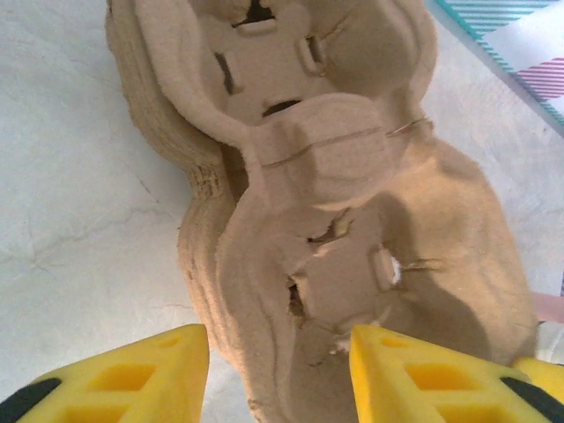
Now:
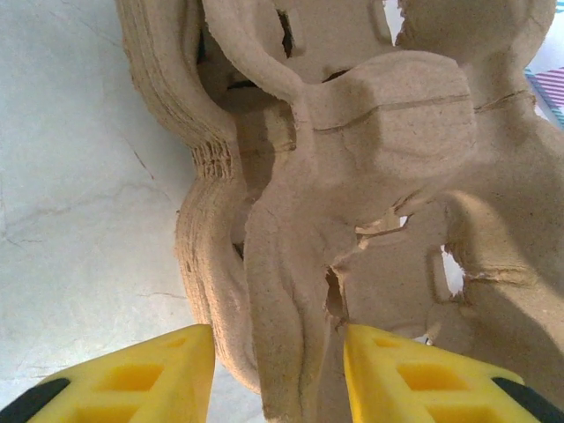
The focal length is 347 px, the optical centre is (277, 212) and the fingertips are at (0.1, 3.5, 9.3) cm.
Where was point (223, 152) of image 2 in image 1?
[211, 173]
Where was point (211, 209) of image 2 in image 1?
[204, 223]
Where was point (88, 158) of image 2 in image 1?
[100, 189]
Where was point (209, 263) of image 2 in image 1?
[205, 269]
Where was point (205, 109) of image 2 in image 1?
[192, 139]
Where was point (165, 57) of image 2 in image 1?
[155, 100]
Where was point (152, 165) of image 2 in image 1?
[156, 190]
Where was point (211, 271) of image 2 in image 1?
[207, 276]
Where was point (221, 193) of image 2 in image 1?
[212, 209]
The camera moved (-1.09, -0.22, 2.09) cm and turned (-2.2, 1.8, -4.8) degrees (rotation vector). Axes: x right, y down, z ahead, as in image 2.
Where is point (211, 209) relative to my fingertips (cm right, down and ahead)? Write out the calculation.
Match in image 1: (204, 223)
Lens distortion: small, but the shift is too small to rely on once the turn is undone
Depth by eye ~ 12.3 cm
Right of the camera = (x - centre x) * depth / focal length = (211 - 277) * 12.3 / 347 = -2.3 cm
Down from the camera = (y - centre y) * depth / focal length = (209 - 212) * 12.3 / 347 = -0.1 cm
Offset = (right, down, depth) - fingertips = (-2.3, -0.1, 12.3) - (0.1, 3.5, 9.3) = (-2.4, -3.6, 3.0) cm
Between the fingers? no
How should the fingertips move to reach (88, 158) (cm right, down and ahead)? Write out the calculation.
Match in image 1: (100, 189)
Lens distortion: small
Without the rotation = (100, 189) rotated by (2.2, -1.8, 4.8) degrees = (88, 160)
Parallax in y = 160 - 158 = 2 px, too small to triangulate
Depth by eye ~ 16.9 cm
Right of the camera = (x - centre x) * depth / focal length = (88 - 277) * 16.9 / 347 = -9.2 cm
Down from the camera = (y - centre y) * depth / focal length = (158 - 212) * 16.9 / 347 = -2.6 cm
Offset = (right, down, depth) - fingertips = (-9.2, -2.6, 16.9) - (0.1, 3.5, 9.3) = (-9.3, -6.1, 7.6) cm
Between the fingers? no
